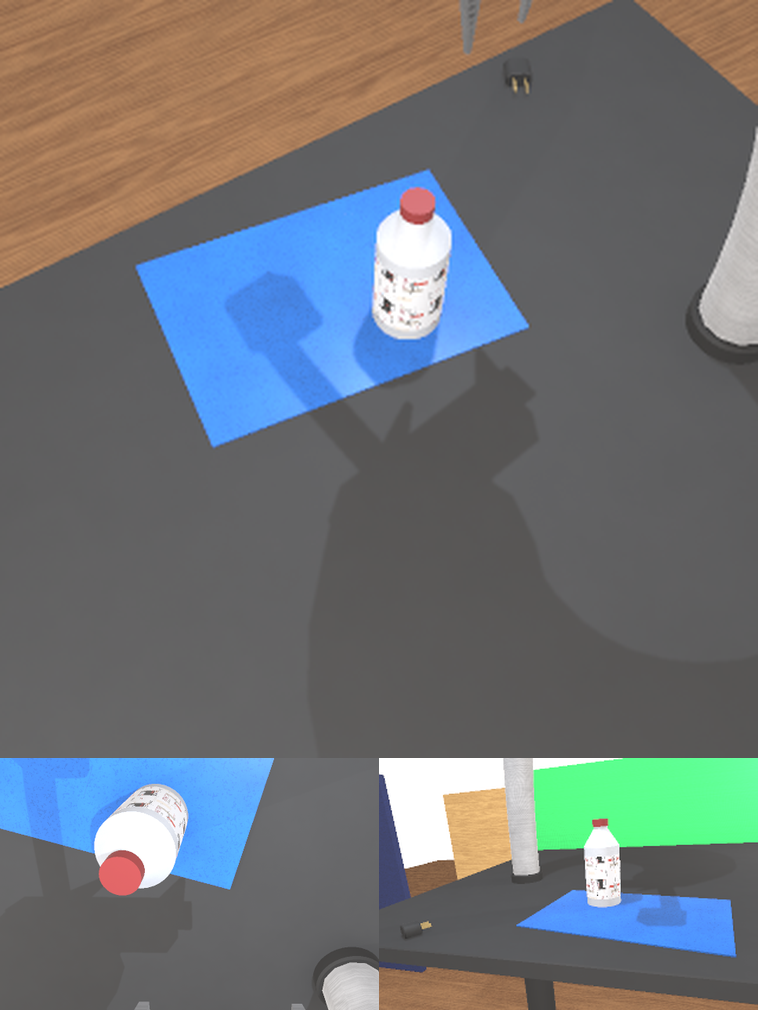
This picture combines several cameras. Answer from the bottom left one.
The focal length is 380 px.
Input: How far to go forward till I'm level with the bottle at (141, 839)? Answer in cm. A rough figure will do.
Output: 16 cm
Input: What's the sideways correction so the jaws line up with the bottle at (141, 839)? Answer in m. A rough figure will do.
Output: left 0.06 m
